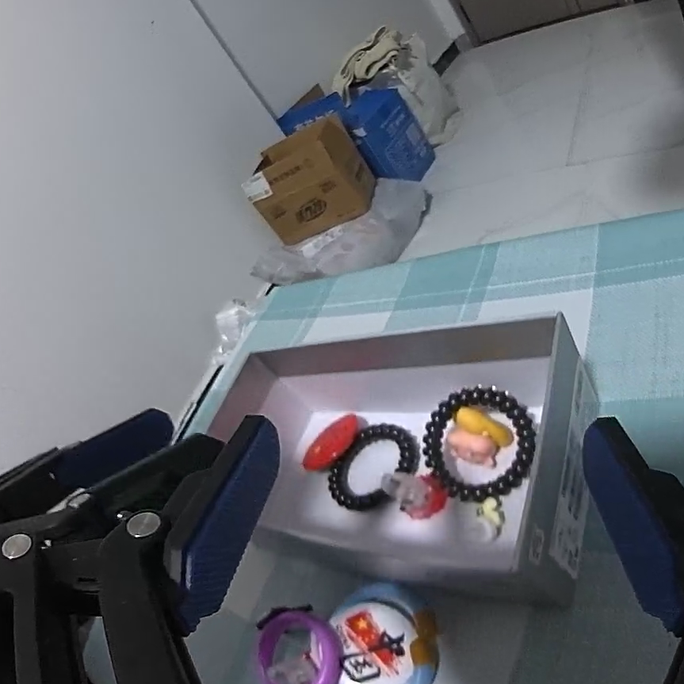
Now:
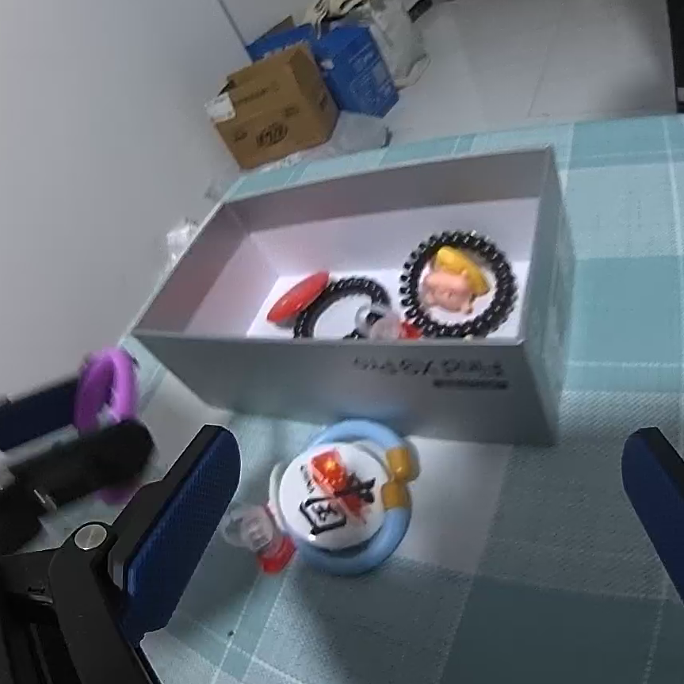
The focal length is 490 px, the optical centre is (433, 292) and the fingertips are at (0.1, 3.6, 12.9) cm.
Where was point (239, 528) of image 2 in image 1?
[286, 674]
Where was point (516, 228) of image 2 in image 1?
[532, 385]
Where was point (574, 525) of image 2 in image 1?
[584, 682]
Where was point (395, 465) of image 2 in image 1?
[422, 625]
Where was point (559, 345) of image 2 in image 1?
[573, 519]
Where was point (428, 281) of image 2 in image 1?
[451, 440]
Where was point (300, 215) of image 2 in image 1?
[325, 366]
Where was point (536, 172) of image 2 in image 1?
[546, 333]
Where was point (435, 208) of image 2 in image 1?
[454, 365]
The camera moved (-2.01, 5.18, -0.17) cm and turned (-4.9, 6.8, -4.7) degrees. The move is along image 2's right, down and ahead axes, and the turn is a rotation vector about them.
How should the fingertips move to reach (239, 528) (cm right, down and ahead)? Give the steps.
Match in image 1: (286, 674)
Lens distortion: too large to triangulate
Depth ~ 17.6 cm
Right of the camera ~ -8.1 cm
Down from the camera ~ 9.8 cm
Offset = (right, down, depth) - fingertips = (-8.1, 9.8, 17.6) - (0.1, 3.6, 12.9) = (-8.2, 6.2, 4.7) cm
Would closing now pinch that exact spot? no
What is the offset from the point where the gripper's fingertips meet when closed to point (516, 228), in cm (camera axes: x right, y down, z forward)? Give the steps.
Match in image 1: (532, 385)
Lens distortion: small
Without the rotation = (532, 385) rotated by (4.9, -6.8, 4.7) degrees = (466, 346)
Shift in y = 346 - 228 = 118 px
Pixels from centre = 346 - 292 = 54 px
Depth = (focal length * move down - pixels from centre * move ahead) / shift = (490 * 5.18 - 54 * (-0.17)) / 118 = (2538.2 - (-9.18)) / 118 = 2547.38 / 118 = 21.6 cm
Right of the camera = (x - centre x) * depth / focal length = (516 - 433) * 21.6 / 490 = 3.7 cm
Down from the camera = (y - centre y) * depth / focal length = (228 - 292) * 21.6 / 490 = -2.8 cm
Offset = (right, down, depth) - fingertips = (3.7, -2.8, 21.6) - (0.1, 3.6, 12.9) = (3.6, -6.4, 8.7) cm
Would closing now pinch that exact spot? no
